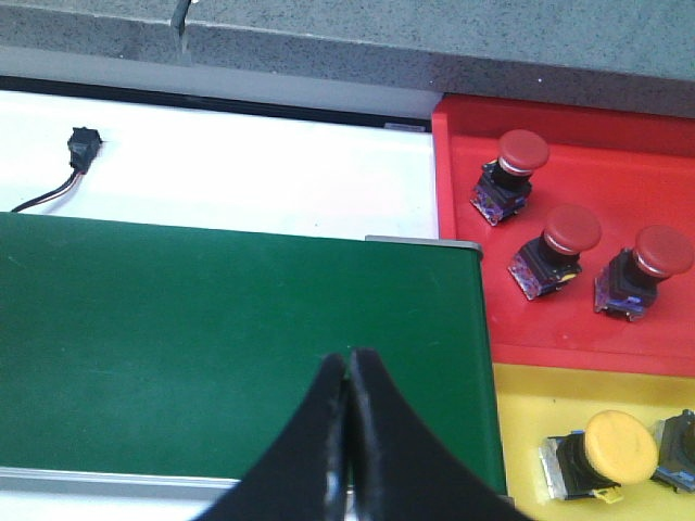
the yellow tray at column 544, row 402 ahead of fingertips along the approach axis (centimetres) = 21.2
the yellow tray offset left or right of the jaws (centimetres; count right as positive) = +13.3
gripper move toward the yellow button at column 619, row 445 (centimetres; use signs: + is right and down and forward) = [+14.0, +12.5, +13.1]
wrist-cam vertical offset from the gripper axis to the yellow tray (centimetres; count down as positive) = +15.8
L/R offset from the fingertips to the red button at column 525, row 149 (centimetres; use signs: + is right) = +12.8
